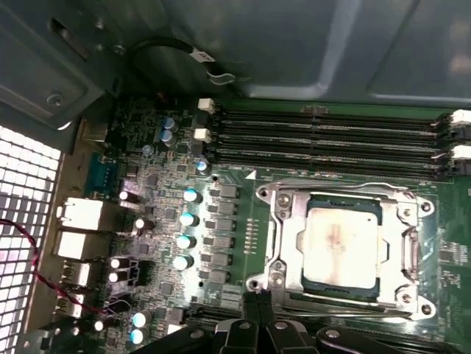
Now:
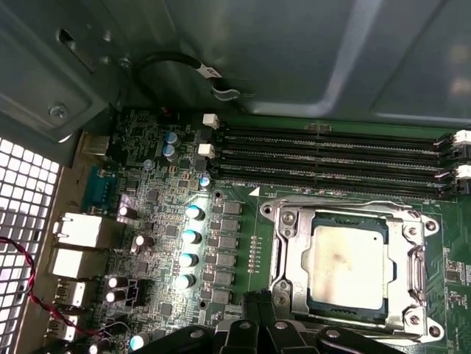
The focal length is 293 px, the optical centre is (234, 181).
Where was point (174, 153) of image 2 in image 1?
[172, 138]
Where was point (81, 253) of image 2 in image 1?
[84, 236]
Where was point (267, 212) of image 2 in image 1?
[263, 194]
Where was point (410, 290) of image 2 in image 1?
[403, 270]
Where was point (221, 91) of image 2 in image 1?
[215, 75]
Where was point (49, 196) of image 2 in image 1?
[52, 182]
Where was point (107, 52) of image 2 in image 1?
[100, 39]
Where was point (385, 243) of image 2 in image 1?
[380, 224]
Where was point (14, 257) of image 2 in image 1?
[20, 239]
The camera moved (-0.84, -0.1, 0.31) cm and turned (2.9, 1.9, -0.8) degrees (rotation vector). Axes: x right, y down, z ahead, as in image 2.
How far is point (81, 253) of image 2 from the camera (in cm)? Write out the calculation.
Match in image 1: (84, 236)
Lens distortion: small
Without the rotation = (84, 236) rotated by (-2.9, -1.9, 0.8) degrees = (69, 250)
Shift in x = 69 - 81 = -12 px
Pixels from centre = 69 - 234 = -165 px
Depth = (focal length × move right - pixels from centre × move ahead) / shift = (293 × (-0.84) - (-165) × 0.31) / (-12) = (-246.12 - (-51.15)) / (-12) = -194.97 / (-12) = 16.2 cm
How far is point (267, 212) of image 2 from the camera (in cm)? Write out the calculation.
Match in image 1: (263, 194)
Lens distortion: small
Without the rotation = (263, 194) rotated by (-2.9, -1.9, 0.8) degrees = (253, 209)
Shift in x = 253 - 267 = -14 px
Pixels from centre = 253 - 234 = 19 px
Depth = (focal length × move right - pixels from centre × move ahead) / shift = (293 × (-0.84) - 19 × 0.31) / (-14) = (-246.12 - 5.89) / (-14) = -252.01 / (-14) = 18.0 cm
